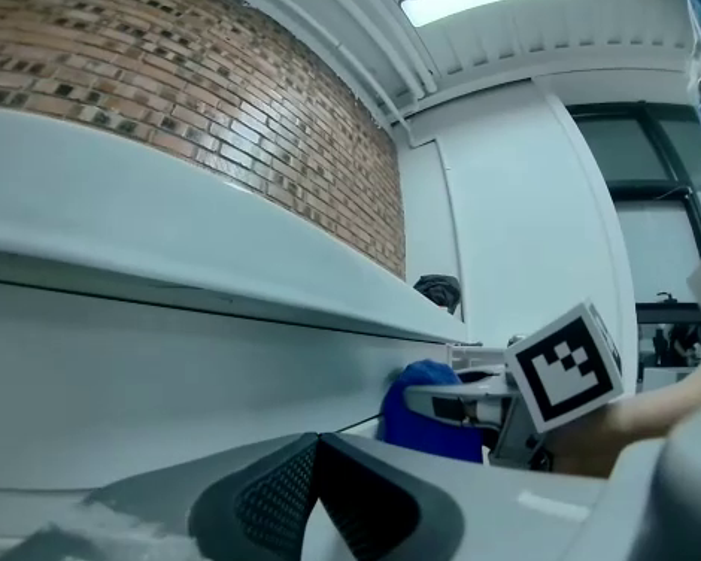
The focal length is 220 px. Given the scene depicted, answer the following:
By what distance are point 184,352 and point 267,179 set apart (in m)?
0.772

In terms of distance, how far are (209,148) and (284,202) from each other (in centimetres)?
30.2

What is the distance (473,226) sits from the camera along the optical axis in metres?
1.419

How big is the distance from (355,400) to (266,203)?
18.3cm

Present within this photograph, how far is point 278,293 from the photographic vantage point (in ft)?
0.294

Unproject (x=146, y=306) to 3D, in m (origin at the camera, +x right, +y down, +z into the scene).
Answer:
(-0.090, 0.008, 0.075)

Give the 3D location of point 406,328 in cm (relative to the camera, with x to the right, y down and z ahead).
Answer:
(5.2, 4.3, 20.4)

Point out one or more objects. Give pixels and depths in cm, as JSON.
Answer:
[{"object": "cloth", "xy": [415, 431], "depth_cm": 20.8}]

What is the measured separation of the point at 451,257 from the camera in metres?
1.453

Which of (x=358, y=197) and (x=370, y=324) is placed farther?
(x=358, y=197)

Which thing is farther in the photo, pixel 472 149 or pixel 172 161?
pixel 472 149

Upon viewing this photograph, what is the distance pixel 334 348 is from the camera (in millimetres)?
178

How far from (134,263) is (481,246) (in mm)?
1599

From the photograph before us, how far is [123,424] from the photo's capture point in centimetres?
5.4

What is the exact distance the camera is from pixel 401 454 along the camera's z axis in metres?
0.075

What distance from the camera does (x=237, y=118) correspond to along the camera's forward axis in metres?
0.648

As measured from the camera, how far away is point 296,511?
6.0 cm

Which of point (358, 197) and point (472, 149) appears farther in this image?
point (472, 149)
